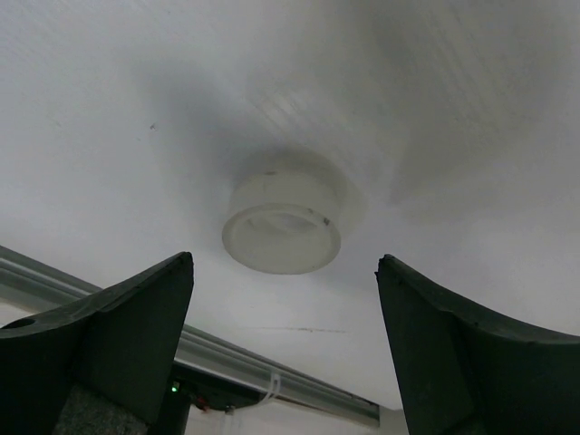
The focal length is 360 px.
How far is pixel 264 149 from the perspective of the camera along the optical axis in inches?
5.39

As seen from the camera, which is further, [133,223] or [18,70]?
[133,223]

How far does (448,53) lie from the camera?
10.6 centimetres

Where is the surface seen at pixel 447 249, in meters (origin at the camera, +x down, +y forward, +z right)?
(0.018, 0.180, 0.076)

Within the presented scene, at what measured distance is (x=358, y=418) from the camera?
0.45 m

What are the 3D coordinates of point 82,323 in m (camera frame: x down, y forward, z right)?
(0.023, 0.076, -0.047)

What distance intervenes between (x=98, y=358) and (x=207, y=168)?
0.08 meters

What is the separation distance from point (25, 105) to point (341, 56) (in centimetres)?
11.3

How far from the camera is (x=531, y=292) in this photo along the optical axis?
0.21m

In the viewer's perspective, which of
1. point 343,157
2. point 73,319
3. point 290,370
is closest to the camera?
point 73,319

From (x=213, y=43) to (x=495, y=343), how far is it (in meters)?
0.11

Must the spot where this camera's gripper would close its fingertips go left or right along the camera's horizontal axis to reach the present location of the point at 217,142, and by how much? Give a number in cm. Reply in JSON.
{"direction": "left", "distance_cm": 2.5}

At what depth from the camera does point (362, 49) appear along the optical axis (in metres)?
0.11

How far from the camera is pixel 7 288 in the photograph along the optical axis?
236 millimetres

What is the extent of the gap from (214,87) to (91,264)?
0.479 ft

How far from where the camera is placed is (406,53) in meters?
0.11

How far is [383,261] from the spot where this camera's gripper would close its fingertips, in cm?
4.1

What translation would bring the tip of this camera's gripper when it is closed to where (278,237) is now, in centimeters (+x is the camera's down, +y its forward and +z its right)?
(-0.8, 2.8, -0.4)

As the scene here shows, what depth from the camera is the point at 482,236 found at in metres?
0.17

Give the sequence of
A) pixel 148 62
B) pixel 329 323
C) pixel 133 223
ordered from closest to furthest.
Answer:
pixel 148 62 < pixel 133 223 < pixel 329 323

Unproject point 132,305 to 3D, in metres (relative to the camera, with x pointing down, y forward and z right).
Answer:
(0.025, 0.096, -0.045)

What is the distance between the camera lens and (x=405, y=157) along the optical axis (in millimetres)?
137

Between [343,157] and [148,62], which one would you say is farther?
[343,157]

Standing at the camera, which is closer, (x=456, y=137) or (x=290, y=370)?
(x=456, y=137)

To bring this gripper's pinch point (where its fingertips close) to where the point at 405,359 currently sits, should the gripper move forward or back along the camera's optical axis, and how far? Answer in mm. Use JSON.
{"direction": "back", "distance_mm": 39}

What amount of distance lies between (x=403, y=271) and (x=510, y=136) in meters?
0.06

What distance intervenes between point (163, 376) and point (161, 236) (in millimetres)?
81
